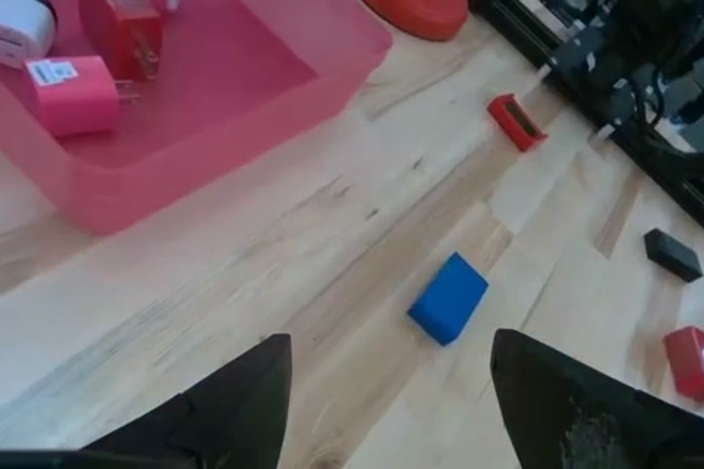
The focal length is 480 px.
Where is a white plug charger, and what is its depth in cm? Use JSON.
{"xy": [18, 24], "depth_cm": 26.0}
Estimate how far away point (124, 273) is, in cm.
25.4
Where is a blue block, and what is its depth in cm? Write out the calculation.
Pixel: (442, 310)
Edge pixels: (430, 284), (469, 315)
Size in the image = √((469 - 430)² + (315 - 284)²) = 50 px
True size ≈ 3.5 cm
Depth = focal length × true size / size in the image = 480 × 3.5 / 50 = 33.6 cm
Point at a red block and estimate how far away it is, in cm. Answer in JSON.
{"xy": [703, 373], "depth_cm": 40.5}
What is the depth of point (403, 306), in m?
0.328
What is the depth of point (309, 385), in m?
0.270
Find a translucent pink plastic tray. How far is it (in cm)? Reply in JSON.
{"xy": [267, 59], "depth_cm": 38.8}
